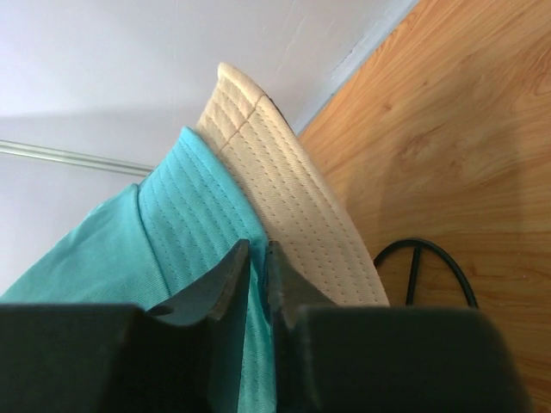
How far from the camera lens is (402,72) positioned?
0.33m

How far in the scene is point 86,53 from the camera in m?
0.50

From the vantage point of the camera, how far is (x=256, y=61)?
48.6 centimetres

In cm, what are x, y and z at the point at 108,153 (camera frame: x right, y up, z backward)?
(-45.5, 14.0, -91.8)

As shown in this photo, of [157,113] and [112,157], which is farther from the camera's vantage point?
[112,157]

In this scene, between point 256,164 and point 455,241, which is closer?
point 256,164

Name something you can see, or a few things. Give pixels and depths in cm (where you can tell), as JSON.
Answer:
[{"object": "beige brim", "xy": [293, 171], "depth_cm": 14.7}, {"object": "black wire ring", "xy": [430, 257]}]

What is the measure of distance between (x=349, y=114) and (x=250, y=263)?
34.9 centimetres

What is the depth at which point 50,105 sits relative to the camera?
2.220 feet

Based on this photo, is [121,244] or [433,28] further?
[433,28]

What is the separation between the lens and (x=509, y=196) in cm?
20.2

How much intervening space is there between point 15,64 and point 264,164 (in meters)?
0.61

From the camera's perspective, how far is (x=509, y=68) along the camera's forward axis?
0.707ft

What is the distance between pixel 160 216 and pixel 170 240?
15mm

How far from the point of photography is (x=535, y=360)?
0.17 meters

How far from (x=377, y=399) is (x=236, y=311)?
57 millimetres

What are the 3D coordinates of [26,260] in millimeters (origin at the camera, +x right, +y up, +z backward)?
(-651, -147, -873)

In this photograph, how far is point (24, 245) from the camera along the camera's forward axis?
87.9cm
